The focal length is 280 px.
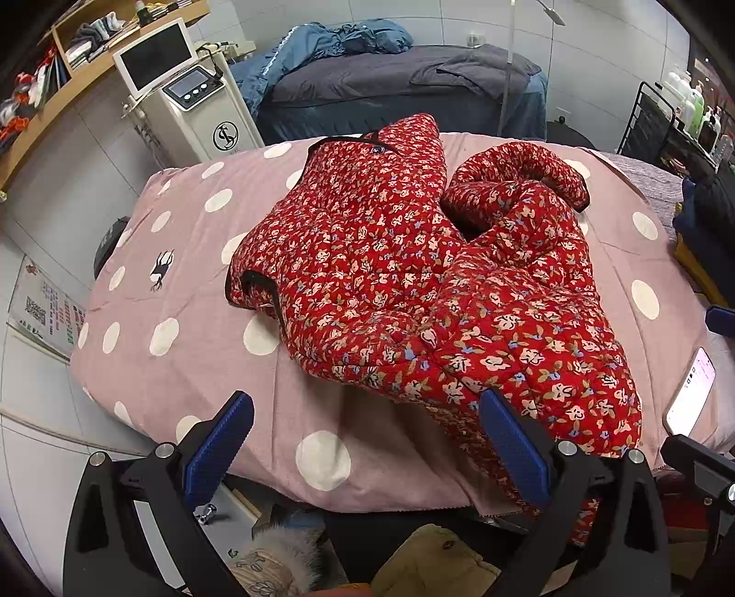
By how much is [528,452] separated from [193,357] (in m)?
0.415

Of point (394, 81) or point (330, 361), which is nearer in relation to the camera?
point (330, 361)

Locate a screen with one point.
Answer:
[190, 81]

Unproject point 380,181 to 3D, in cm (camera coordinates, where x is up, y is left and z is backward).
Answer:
(13.5, -1.7, -27.4)

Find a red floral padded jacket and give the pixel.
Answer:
[414, 285]

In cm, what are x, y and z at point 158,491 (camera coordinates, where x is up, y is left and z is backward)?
(-4.8, 5.5, -4.8)

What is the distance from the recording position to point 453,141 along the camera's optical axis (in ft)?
1.656

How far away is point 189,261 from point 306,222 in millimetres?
294

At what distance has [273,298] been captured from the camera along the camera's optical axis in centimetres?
26.5

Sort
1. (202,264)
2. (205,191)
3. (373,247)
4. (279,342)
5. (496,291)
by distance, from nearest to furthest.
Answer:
(496,291) → (373,247) → (279,342) → (202,264) → (205,191)

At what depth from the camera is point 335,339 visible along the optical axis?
0.190 meters

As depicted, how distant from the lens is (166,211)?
0.549 meters

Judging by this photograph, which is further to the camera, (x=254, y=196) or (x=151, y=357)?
(x=254, y=196)

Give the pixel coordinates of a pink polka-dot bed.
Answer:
[193, 322]

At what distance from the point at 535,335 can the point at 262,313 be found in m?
0.329

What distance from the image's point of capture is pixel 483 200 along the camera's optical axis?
0.801 ft

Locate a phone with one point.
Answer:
[692, 397]

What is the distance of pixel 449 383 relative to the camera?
14.7 centimetres

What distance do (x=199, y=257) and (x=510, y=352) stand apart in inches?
19.77

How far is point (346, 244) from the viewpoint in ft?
0.856

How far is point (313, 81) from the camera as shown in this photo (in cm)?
90.5

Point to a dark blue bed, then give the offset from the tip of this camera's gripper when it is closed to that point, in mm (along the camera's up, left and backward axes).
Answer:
(404, 87), offset (801, -139, -613)
